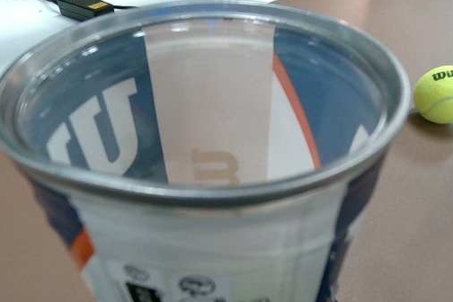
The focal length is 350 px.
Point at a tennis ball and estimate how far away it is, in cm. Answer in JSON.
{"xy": [446, 94], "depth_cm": 38.8}
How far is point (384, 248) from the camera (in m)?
0.28
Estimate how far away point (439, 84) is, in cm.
39.2
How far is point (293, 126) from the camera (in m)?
0.14
